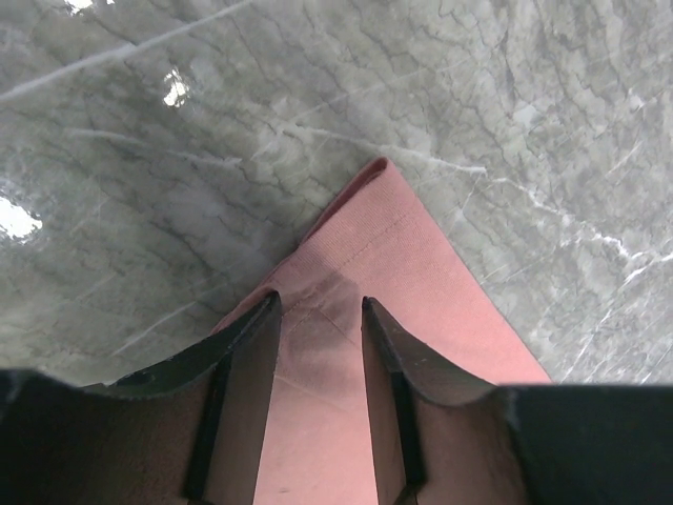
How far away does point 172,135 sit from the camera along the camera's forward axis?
0.388 ft

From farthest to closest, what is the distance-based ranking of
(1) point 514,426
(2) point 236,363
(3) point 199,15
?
(3) point 199,15, (2) point 236,363, (1) point 514,426

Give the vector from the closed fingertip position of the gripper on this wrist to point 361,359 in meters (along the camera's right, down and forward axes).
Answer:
(0.018, 0.030, 0.039)

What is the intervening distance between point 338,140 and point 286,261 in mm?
46

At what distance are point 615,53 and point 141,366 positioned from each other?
0.781 ft

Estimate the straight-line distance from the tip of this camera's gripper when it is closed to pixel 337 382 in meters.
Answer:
0.05

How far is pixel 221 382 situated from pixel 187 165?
71 mm

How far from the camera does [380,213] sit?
0.16 m

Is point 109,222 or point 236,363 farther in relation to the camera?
point 109,222

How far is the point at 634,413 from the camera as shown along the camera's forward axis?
3.2 centimetres

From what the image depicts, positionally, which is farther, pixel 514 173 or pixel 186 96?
pixel 514 173

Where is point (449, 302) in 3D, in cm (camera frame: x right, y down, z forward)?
(5.4, 2.3, 19.6)

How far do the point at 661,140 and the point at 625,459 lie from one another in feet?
0.88

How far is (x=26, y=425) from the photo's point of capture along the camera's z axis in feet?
0.11

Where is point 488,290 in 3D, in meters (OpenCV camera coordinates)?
(0.078, 0.018, 0.210)

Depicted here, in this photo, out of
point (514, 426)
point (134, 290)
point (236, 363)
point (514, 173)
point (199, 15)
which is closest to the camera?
point (514, 426)

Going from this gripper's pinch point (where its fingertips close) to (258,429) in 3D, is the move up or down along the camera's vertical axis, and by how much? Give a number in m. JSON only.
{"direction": "down", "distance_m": 0.031}

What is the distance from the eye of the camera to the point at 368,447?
0.21m

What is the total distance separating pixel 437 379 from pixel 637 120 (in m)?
0.21

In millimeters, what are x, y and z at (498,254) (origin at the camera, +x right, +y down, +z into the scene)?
(81, -1, 202)

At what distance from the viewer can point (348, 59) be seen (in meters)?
0.13

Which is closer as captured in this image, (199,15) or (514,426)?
(514,426)

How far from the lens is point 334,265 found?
0.16 meters

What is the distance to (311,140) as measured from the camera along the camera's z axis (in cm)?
13.7

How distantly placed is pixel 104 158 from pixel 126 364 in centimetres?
6.9

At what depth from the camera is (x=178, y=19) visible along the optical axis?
0.355 feet

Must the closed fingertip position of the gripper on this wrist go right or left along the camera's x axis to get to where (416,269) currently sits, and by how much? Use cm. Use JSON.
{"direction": "right", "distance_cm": 4.2}
